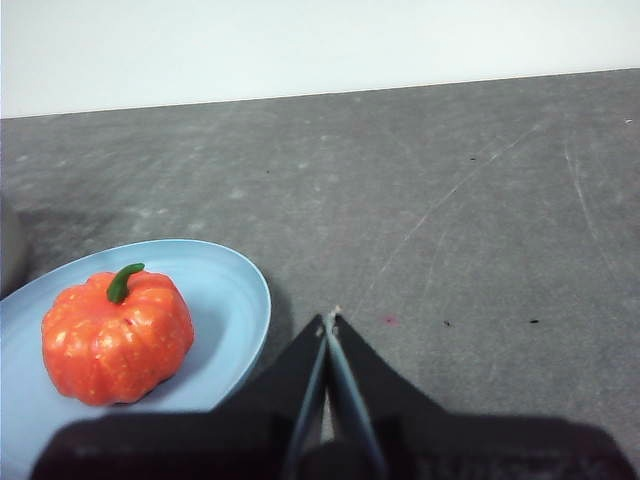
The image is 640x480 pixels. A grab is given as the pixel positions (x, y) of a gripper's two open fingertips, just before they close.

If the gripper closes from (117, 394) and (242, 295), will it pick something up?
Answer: No

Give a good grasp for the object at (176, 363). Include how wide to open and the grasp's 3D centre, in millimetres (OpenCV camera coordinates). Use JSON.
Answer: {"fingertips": [[34, 374], [192, 296]], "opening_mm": 90, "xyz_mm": [-120, 54, 261]}

